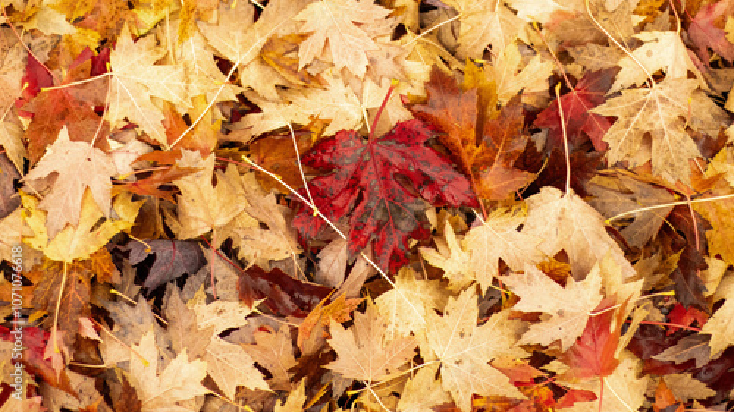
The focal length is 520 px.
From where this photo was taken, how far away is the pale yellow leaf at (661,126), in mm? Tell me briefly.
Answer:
323 mm from the camera.
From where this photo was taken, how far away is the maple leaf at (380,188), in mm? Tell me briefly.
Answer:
309 mm from the camera.
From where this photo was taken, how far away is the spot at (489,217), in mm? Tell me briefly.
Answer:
319 mm from the camera.
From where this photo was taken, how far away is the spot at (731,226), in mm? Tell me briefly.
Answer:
327 mm from the camera.
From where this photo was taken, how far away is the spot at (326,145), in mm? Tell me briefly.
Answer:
314 mm from the camera.
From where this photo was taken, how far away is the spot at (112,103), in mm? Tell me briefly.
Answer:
314 mm from the camera.
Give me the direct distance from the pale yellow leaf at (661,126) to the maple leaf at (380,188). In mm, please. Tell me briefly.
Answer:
About 178 mm apart.
